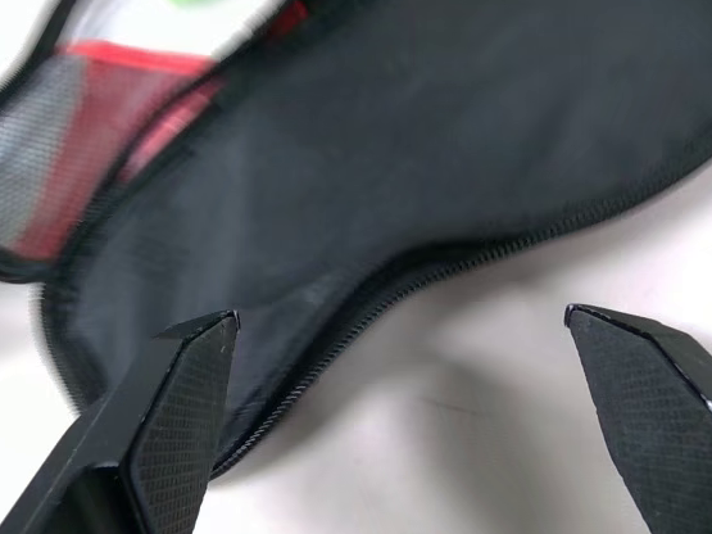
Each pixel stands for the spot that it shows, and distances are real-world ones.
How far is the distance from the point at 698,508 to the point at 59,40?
0.305m

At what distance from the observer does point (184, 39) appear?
0.760 feet

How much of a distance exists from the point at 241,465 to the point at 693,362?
101 millimetres

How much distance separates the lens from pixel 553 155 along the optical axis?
141 mm

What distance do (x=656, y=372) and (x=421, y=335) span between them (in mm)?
61

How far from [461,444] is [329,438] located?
3.2 cm

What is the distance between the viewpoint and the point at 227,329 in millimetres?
98

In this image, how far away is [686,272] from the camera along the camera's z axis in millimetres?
120

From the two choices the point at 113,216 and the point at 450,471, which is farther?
the point at 113,216

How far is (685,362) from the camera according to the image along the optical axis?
0.241ft

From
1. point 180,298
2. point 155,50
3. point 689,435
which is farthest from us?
point 155,50

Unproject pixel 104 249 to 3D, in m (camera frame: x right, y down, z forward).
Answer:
(-0.089, -0.006, 0.178)

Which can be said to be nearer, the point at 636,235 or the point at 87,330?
the point at 636,235

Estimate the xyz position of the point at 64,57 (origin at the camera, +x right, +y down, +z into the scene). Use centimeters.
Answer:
(-14.1, -10.2, 24.3)

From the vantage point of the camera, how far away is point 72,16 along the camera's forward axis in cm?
26.2

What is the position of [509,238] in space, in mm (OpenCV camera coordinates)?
(40, -7, 132)

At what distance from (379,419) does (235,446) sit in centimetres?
3.7

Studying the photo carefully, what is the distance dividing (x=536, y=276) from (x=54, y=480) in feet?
0.360

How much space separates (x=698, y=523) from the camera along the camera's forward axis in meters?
0.066

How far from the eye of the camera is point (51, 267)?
185 millimetres

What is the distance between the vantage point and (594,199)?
132 mm

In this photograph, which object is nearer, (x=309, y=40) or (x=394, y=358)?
(x=394, y=358)

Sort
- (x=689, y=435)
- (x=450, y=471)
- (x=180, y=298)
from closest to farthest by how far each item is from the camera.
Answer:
(x=689, y=435) < (x=450, y=471) < (x=180, y=298)
